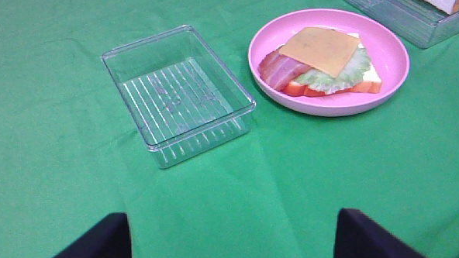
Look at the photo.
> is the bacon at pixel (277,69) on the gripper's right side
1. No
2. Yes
2. Yes
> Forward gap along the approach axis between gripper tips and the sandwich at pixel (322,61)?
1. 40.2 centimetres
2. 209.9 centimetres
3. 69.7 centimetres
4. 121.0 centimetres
1. 40.2 centimetres
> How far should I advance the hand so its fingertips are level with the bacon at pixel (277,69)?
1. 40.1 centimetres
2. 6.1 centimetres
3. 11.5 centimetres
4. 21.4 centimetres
1. 40.1 centimetres
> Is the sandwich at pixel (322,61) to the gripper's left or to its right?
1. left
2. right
2. right
